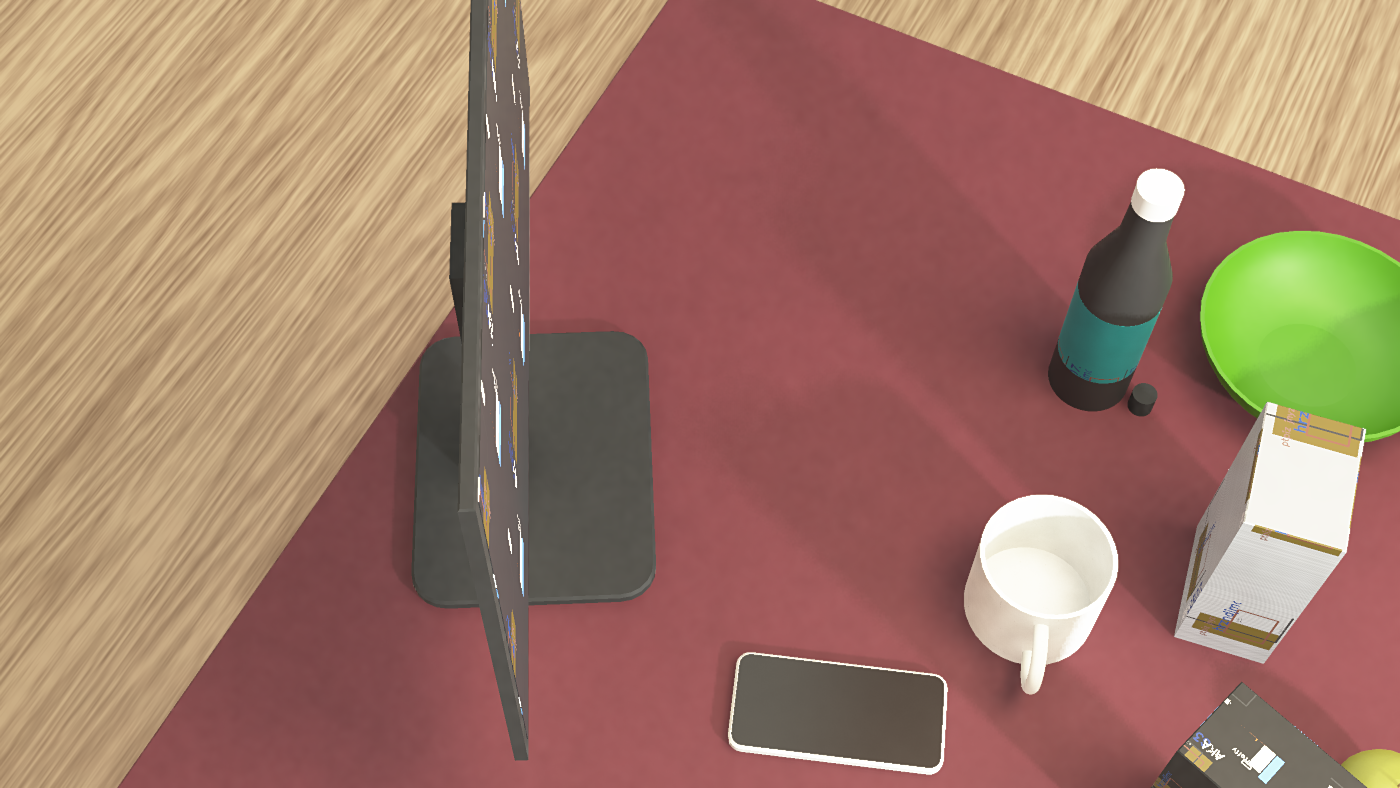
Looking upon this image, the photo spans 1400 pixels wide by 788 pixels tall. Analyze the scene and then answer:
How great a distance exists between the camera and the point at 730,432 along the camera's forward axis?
1.293 meters

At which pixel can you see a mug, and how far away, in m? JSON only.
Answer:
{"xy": [1039, 576], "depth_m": 1.232}

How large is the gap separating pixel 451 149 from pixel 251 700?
50.41 inches

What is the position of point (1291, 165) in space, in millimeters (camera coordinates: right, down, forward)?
(789, -305, 2350)

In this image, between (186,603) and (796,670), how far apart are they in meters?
1.043

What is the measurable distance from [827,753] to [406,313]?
1.193 meters

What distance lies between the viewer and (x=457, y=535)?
1236mm

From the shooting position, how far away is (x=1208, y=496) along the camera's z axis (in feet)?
4.169

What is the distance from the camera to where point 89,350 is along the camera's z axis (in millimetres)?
2177

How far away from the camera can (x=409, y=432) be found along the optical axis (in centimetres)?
129.0

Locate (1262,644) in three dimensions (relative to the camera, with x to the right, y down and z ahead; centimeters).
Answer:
(37.7, 16.8, 118.2)

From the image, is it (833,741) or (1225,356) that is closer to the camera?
(833,741)

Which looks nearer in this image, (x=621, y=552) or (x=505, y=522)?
(x=505, y=522)

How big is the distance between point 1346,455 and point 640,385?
0.494m

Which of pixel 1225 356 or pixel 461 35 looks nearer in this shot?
pixel 1225 356

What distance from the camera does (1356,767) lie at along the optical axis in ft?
3.656

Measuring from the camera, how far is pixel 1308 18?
2.487m

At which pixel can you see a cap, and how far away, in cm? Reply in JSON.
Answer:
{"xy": [1142, 399], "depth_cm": 129.1}

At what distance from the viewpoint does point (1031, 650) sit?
46.49 inches
